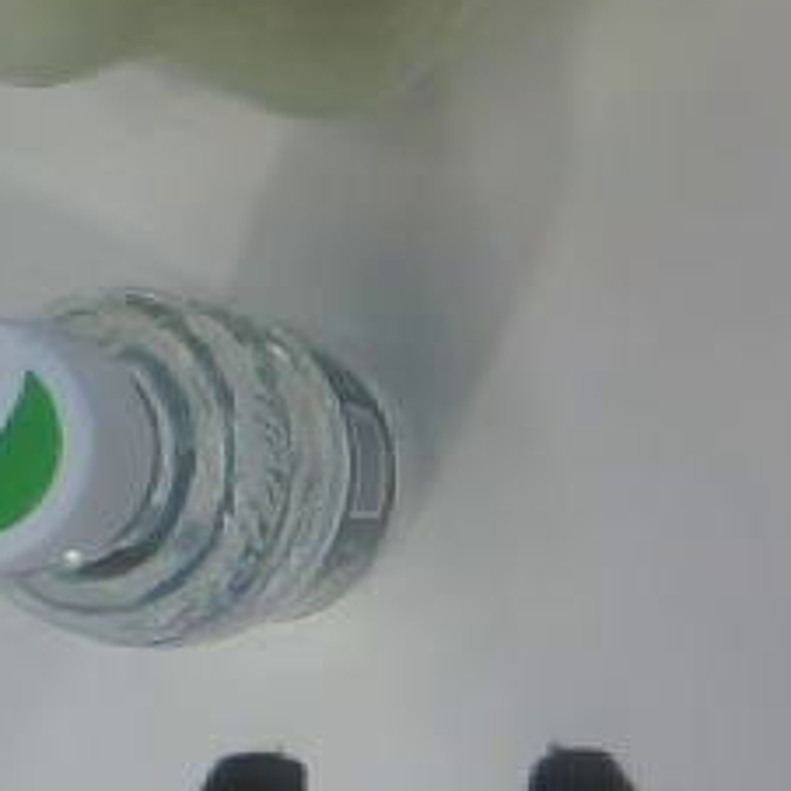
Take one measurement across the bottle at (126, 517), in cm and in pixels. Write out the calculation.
Physical size ≈ 5.3 cm
Edges: (126, 292), (126, 642)
Size in pixels = 642 - 292 = 350 px
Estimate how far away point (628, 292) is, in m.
0.373
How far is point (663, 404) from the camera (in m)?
0.370
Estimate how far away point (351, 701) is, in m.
0.378
